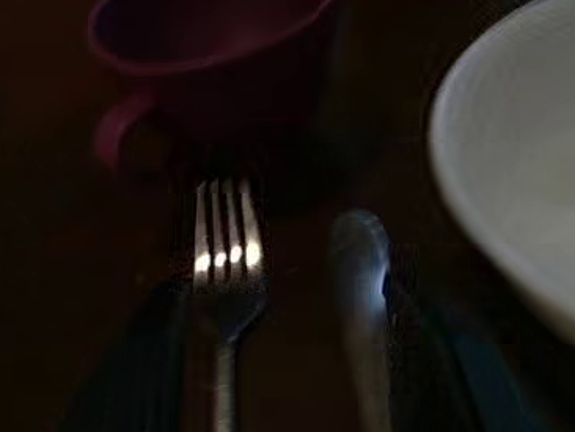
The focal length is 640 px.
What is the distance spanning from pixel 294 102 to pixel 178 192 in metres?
0.057

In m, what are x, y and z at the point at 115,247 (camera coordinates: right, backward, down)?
(-0.063, -0.230, 0.011)

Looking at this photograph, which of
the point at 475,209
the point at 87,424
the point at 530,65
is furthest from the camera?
the point at 530,65

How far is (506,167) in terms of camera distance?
0.190m

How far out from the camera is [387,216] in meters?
0.219

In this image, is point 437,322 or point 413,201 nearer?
point 437,322

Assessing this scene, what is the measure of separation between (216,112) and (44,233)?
9.0 cm

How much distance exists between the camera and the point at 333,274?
20.4cm

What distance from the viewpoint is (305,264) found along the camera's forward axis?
0.209 meters

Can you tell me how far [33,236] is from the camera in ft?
0.794

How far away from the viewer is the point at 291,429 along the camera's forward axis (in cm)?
16.9

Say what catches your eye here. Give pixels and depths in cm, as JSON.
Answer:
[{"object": "spoon", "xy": [360, 314], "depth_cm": 18.9}]

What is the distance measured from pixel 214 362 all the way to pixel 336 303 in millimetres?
40

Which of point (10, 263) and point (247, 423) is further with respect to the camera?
point (10, 263)

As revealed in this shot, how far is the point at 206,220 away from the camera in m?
0.231

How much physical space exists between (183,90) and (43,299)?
0.291 ft

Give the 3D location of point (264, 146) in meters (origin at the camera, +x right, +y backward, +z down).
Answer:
(-0.009, -0.238, -0.026)

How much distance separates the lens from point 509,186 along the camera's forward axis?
189mm
